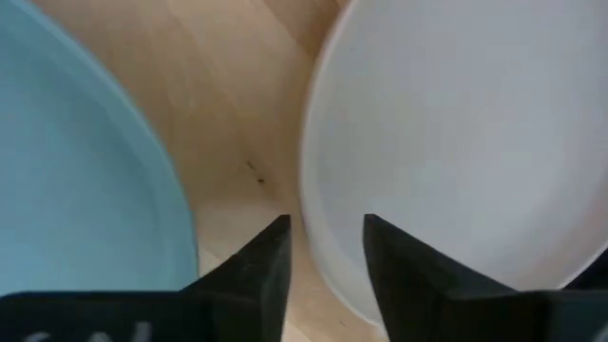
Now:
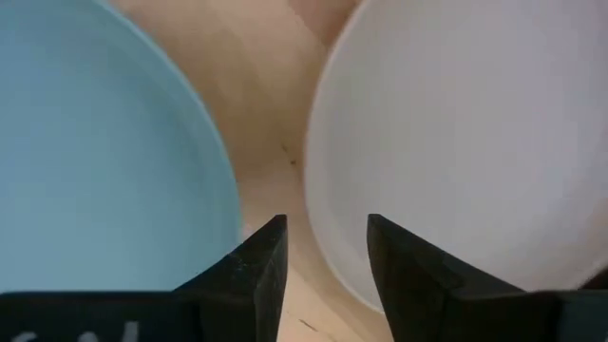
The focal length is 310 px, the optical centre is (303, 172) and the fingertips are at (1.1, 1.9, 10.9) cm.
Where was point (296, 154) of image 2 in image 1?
[266, 170]
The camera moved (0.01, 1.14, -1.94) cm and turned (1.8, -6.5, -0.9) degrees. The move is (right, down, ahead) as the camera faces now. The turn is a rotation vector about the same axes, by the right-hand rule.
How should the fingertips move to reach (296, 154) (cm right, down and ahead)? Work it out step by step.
In image 1: (266, 170)
Lens distortion: small
Without the rotation = (266, 170) rotated by (-1.8, 6.5, 0.9) degrees = (301, 179)
Disparity in y = 179 - 154 = 25 px
Pixels from centre = 179 - 172 = 7 px
Depth = (focal length * move down - pixels from centre * move ahead) / disparity = (310 * 1.14 - 7 * (-1.94)) / 25 = (353.4 - (-13.58)) / 25 = 366.98 / 25 = 14.7 cm
Right of the camera = (x - centre x) * depth / focal length = (296 - 303) * 14.7 / 310 = -0.3 cm
Down from the camera = (y - centre y) * depth / focal length = (154 - 172) * 14.7 / 310 = -0.9 cm
From the fingertips = (right, down, depth) - fingertips = (-0.3, -0.9, 14.7) - (1.1, 1.9, 10.9) = (-1.4, -2.8, 3.8) cm
Between the fingers? no
